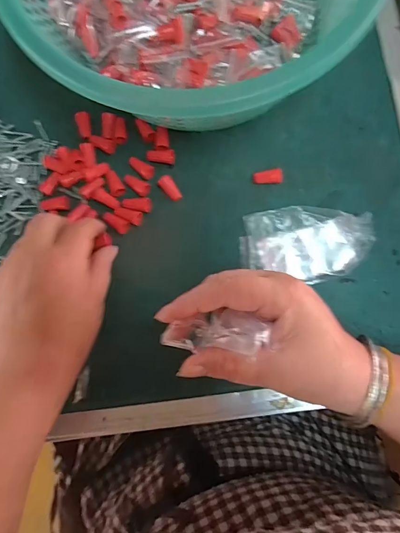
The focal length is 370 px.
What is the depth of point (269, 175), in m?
0.317
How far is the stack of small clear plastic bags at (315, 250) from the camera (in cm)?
31.2
